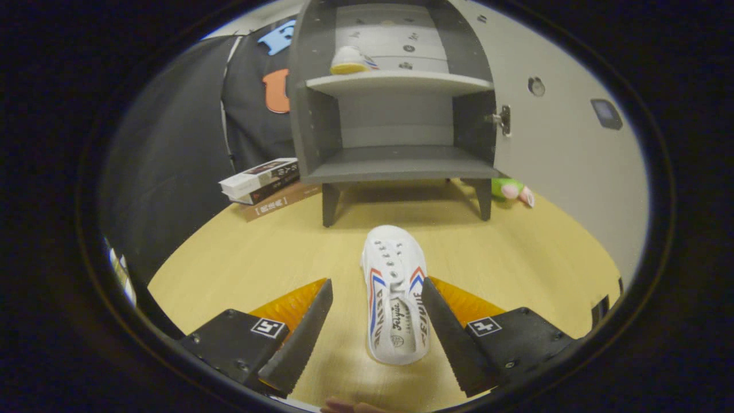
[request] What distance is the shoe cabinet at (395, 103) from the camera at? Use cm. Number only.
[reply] 46.6
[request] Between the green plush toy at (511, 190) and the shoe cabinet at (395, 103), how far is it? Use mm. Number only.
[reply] 434
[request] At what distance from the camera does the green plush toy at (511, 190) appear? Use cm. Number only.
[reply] 37.4
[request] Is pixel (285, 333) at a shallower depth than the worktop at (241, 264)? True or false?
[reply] true
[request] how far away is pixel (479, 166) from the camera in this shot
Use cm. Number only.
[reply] 29.8
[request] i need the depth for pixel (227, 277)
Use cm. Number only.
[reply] 22.9
